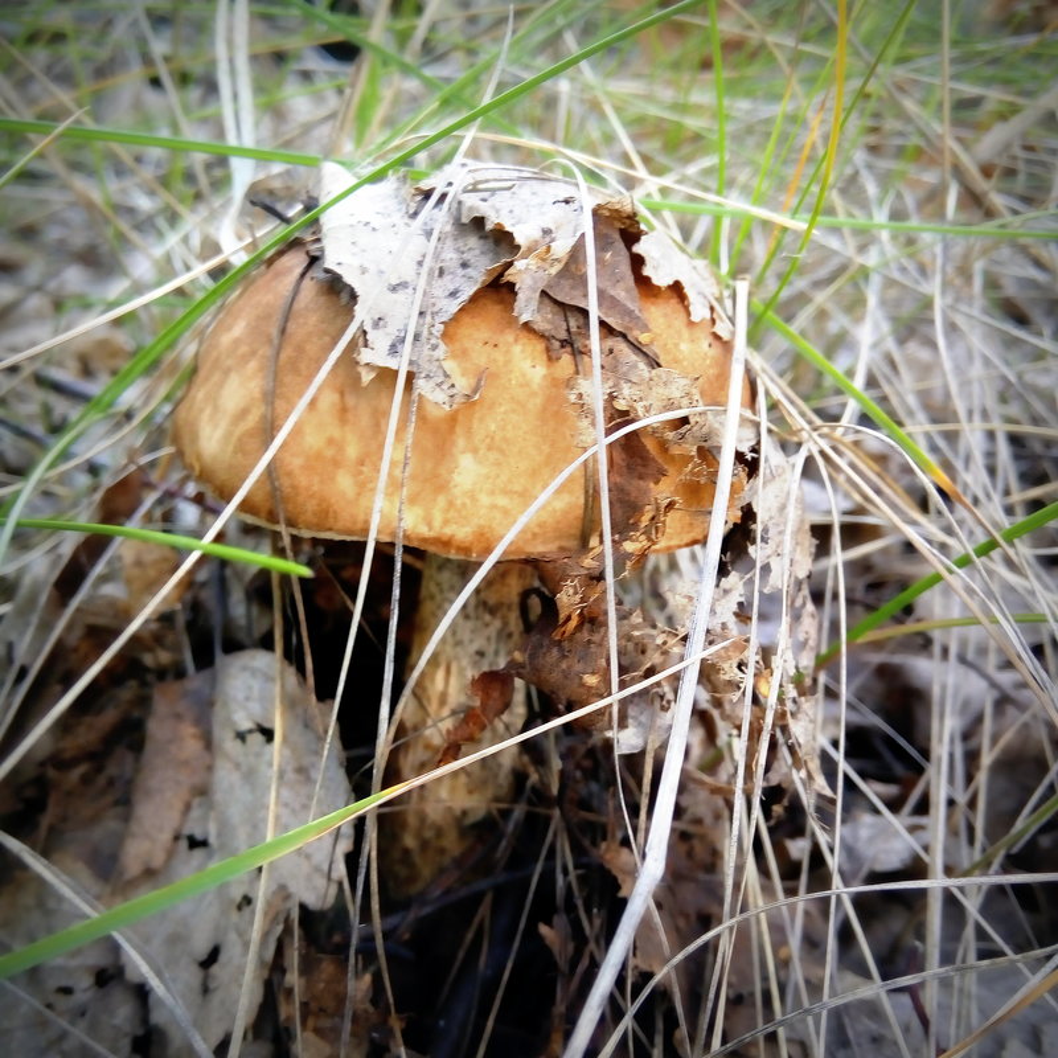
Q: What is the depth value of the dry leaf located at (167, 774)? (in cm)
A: 19.3 cm
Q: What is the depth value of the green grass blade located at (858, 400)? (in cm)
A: 18.7 cm
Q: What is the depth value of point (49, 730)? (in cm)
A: 20.1 cm
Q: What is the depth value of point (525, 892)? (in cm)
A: 19.9 cm
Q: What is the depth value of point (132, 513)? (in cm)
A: 22.8 cm
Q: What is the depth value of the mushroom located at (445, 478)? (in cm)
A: 15.1 cm
